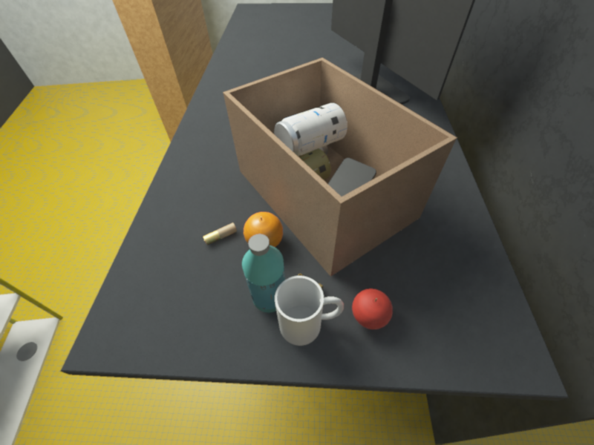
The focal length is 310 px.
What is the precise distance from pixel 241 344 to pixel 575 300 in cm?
63.5

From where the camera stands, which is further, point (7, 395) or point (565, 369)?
point (7, 395)

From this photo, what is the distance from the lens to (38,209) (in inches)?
79.56

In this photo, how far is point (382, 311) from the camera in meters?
0.52

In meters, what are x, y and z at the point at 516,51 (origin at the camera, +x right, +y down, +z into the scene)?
(0.559, -0.436, 0.792)

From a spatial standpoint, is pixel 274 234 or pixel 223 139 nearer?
pixel 274 234

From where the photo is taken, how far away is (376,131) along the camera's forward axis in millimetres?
687

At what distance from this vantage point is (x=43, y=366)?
4.674ft

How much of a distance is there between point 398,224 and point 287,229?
0.24 m

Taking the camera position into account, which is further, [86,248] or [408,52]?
[86,248]

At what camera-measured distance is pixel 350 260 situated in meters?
0.63

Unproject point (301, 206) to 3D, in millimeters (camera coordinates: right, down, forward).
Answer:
(8, -30, 581)

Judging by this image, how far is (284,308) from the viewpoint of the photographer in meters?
0.56

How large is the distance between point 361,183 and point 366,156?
0.452 feet

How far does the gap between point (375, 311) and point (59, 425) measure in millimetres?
1514

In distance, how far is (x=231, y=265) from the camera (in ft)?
2.11

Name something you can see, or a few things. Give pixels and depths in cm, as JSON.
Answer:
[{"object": "jar", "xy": [312, 129], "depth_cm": 66.7}, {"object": "mug", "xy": [300, 305], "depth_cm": 58.1}, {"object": "bottle", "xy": [263, 272], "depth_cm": 47.4}, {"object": "battery", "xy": [220, 233], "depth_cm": 67.0}]

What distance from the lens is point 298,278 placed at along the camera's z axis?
497mm
